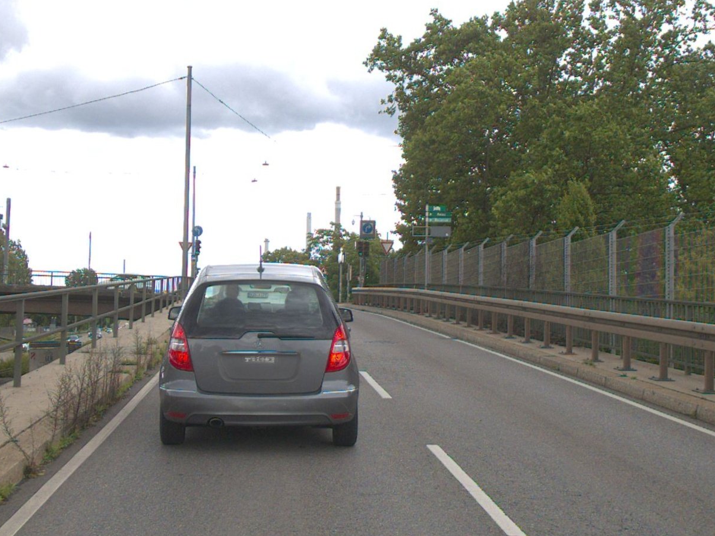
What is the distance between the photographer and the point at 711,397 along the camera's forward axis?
36.7ft

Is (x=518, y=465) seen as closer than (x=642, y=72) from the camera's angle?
Yes

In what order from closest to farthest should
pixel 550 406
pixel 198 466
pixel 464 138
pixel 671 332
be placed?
pixel 198 466, pixel 550 406, pixel 671 332, pixel 464 138

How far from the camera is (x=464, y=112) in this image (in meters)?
34.4

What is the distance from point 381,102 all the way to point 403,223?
337 inches

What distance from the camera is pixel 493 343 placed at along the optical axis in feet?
66.6

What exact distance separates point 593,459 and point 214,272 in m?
3.50

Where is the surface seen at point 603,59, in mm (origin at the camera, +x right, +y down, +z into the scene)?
(9667, -7821, 38412)

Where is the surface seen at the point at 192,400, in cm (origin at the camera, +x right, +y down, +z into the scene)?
(-134, 103, 774)

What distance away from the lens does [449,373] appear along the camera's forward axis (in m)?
14.7

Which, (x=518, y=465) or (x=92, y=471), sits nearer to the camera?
(x=92, y=471)

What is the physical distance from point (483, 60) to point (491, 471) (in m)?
30.2

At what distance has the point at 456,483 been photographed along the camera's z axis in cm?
716

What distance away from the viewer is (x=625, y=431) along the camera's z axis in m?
9.61

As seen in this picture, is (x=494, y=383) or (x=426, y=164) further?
(x=426, y=164)

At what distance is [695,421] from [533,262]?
12433mm

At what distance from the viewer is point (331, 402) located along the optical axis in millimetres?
7813

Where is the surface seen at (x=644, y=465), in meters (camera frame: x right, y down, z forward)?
(2.33, 1.54, 7.98)

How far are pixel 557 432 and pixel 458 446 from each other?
139 centimetres

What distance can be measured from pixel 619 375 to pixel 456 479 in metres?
6.95

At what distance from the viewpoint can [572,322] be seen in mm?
16918

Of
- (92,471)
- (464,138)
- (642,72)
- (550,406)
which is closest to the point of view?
(92,471)

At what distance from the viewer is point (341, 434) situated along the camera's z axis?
8.49 m
